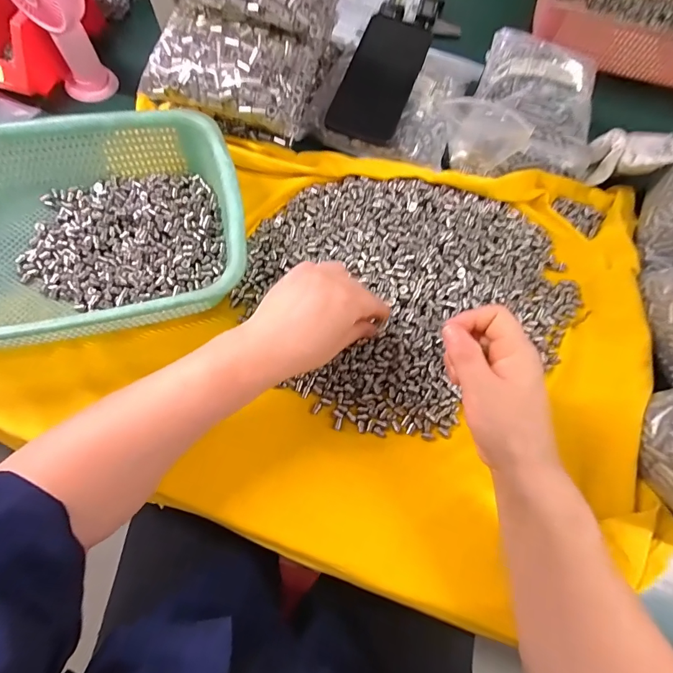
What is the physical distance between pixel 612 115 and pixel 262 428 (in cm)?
70.2

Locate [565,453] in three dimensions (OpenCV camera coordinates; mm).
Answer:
(205, 104, 359)

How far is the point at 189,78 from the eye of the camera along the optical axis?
365 mm

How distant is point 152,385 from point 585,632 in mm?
312

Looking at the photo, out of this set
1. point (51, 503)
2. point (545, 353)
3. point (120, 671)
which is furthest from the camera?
point (545, 353)

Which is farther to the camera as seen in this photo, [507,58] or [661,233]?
[507,58]

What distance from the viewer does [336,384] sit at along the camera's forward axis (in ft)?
1.178

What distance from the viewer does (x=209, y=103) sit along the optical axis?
38.0 cm

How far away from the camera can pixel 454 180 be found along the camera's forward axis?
41.8cm

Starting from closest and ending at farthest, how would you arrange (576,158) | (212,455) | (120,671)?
(120,671)
(212,455)
(576,158)

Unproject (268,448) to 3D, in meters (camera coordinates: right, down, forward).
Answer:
(-0.058, 0.095, 0.333)

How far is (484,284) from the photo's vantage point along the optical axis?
388 mm

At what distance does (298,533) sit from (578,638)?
19.5cm

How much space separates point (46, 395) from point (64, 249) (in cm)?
14.2

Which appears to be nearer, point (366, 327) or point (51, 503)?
point (51, 503)

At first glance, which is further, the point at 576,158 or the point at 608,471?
the point at 576,158

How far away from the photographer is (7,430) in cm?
34.0

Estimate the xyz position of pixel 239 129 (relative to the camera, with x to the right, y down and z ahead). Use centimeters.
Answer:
(-11.3, -24.1, 43.8)

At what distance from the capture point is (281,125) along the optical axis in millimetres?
377

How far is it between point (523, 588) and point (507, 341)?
0.560ft

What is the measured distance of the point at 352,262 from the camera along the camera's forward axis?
1.259 feet

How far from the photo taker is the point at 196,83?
36.7 cm

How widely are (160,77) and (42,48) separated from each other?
0.185 m
